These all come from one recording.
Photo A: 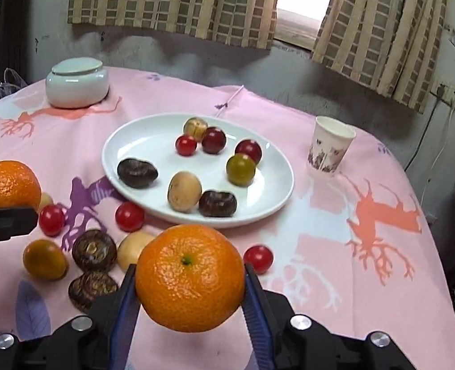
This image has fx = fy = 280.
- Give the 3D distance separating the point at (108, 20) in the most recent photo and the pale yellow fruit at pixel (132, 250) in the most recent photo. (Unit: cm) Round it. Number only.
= 110
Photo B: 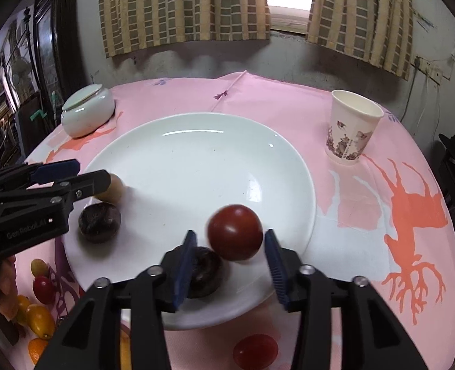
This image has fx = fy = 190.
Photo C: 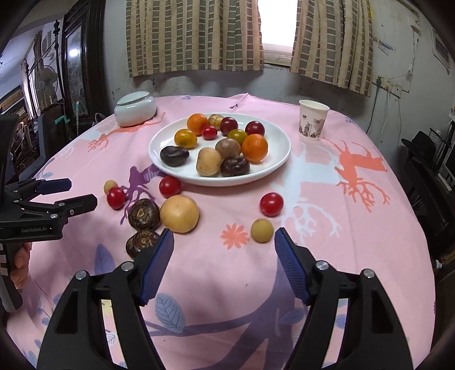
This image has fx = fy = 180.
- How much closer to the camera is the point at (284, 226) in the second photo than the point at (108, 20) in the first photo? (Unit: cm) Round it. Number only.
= 78
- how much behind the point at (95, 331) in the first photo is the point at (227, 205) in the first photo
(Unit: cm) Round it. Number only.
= 23
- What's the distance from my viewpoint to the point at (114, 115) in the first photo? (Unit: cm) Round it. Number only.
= 47
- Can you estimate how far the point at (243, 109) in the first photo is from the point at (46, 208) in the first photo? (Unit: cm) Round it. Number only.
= 43
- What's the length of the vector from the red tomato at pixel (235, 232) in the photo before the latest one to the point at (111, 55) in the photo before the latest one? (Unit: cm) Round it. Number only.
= 122
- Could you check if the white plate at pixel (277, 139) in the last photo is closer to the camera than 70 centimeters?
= Yes
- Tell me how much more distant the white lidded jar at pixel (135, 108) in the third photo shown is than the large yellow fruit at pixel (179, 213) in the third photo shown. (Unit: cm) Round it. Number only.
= 23
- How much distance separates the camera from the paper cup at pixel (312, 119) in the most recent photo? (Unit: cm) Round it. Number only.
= 32
